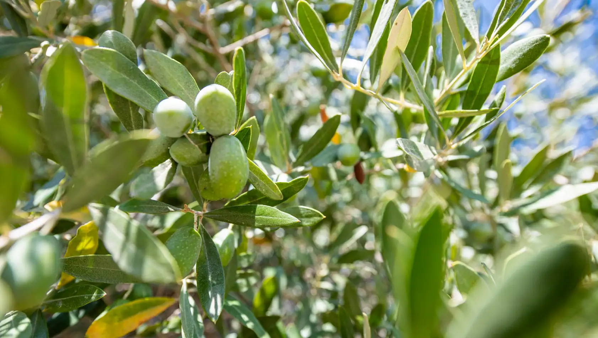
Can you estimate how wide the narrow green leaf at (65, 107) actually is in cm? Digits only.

1.3

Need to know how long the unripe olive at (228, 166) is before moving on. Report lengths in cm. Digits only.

2.1

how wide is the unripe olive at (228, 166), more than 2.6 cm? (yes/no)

No

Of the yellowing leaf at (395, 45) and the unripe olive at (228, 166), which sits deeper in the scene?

yellowing leaf

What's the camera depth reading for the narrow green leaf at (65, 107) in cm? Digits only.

12.2

